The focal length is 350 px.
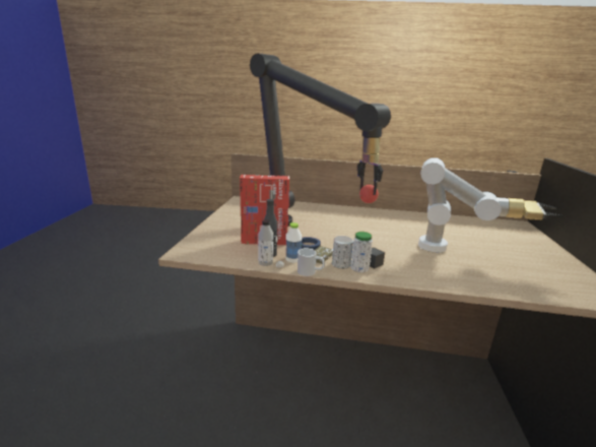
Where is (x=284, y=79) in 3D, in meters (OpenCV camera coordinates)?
(-0.056, -0.601, 1.445)

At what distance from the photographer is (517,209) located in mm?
1332

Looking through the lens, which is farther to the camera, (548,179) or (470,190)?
(548,179)

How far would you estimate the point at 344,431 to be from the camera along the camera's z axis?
173.0cm

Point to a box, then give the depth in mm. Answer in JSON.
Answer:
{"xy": [256, 205], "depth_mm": 1425}

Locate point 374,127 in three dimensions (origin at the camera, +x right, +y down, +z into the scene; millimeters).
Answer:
(270, -342, 1234)

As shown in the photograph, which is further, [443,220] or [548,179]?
[548,179]

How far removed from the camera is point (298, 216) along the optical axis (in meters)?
1.833

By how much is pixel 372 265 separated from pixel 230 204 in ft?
3.179

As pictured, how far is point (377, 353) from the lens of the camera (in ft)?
7.409

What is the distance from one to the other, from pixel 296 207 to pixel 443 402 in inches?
52.84

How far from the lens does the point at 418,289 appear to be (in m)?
1.203

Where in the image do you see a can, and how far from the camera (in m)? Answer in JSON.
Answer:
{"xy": [342, 252], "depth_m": 1.285}

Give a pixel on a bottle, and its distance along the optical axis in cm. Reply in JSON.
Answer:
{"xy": [265, 244], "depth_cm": 127.8}

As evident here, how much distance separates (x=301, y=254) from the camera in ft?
4.205

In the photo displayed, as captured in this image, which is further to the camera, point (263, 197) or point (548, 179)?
point (548, 179)

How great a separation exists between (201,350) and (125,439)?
0.637 metres

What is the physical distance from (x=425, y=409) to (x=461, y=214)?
3.529 feet

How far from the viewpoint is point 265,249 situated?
128.5 centimetres

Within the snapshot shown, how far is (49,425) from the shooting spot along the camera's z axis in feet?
5.542
